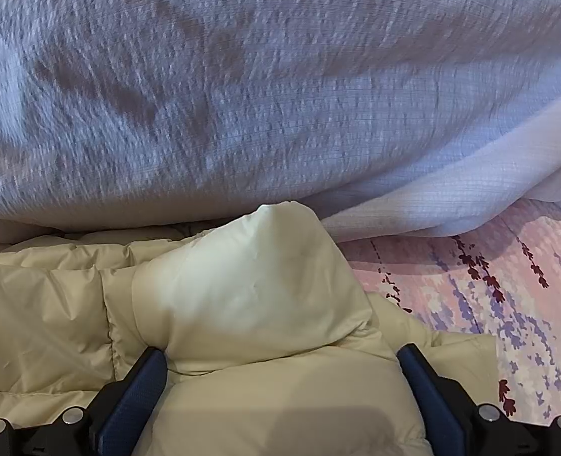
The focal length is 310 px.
<question>Tell which is farther away: the point at <141, 297> or the point at <322, 156>.
(A) the point at <141, 297>
(B) the point at <322, 156></question>
<answer>B</answer>
<question>Kindly provide the distance between the point at <322, 156> and the point at <181, 274>.
(A) 10 centimeters
(B) 7 centimeters</question>
<answer>B</answer>
<question>How far back from the lens is the point at <283, 270>?
(A) 9 centimeters
(B) 6 centimeters</question>
<answer>A</answer>
<question>What distance separates the point at <172, 133> from the camera?
(A) 9 centimeters
(B) 46 centimeters
(C) 4 centimeters
(D) 21 centimeters</question>
<answer>A</answer>
<question>Is the separation between the point at <274, 341> and the camera under 4.8 centimeters?
(A) No
(B) Yes</question>
<answer>A</answer>
<question>Give me the direct distance from the point at <141, 297> to the point at <274, 341>.
(A) 10 centimeters
(B) 5 centimeters</question>
<answer>B</answer>
